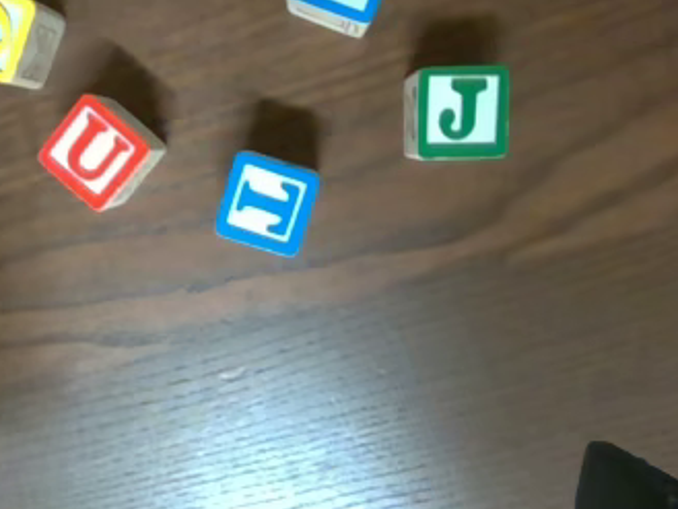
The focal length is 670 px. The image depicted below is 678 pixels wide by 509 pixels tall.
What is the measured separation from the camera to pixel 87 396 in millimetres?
271

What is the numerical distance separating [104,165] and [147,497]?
147 millimetres

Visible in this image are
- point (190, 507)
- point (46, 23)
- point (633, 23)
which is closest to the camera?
point (46, 23)

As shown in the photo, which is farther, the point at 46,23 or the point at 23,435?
the point at 23,435

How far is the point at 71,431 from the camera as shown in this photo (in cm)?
27.3

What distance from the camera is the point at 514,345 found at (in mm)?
278

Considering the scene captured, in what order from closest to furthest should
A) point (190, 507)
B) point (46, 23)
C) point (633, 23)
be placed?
1. point (46, 23)
2. point (633, 23)
3. point (190, 507)

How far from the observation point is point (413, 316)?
274 millimetres

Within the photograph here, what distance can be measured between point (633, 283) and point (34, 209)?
24.0 centimetres

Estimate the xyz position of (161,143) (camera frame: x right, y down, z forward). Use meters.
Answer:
(-0.068, -0.043, 0.252)

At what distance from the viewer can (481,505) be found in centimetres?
28.8

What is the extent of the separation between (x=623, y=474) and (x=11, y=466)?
267 mm

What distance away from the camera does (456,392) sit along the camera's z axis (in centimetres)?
27.9

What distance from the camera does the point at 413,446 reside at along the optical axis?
11.12 inches

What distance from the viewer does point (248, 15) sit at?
251 millimetres

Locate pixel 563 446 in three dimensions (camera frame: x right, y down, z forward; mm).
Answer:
(91, 79, 286)

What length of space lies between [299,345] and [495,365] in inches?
3.13

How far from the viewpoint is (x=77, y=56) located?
249 mm

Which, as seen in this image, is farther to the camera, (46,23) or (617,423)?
(617,423)

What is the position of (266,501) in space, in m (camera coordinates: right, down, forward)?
(-0.031, 0.107, 0.283)

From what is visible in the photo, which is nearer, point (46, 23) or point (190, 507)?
point (46, 23)

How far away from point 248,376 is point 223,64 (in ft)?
0.408

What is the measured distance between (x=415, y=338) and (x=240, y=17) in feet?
0.468
